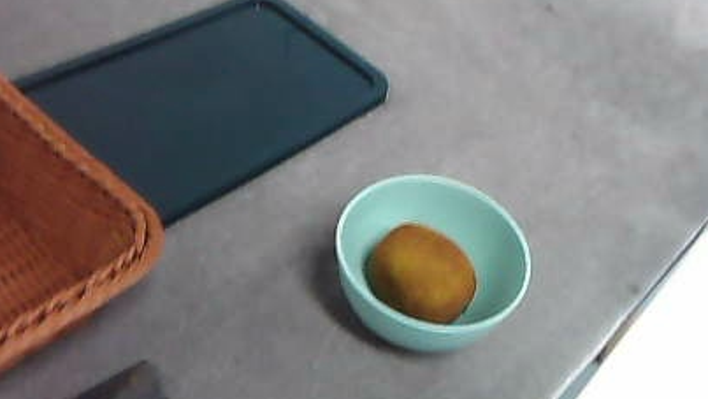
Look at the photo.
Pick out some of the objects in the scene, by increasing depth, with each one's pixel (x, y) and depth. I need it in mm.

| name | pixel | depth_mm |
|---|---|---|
| brown potato | [415, 269] | 480 |
| mint green bowl | [498, 248] | 520 |

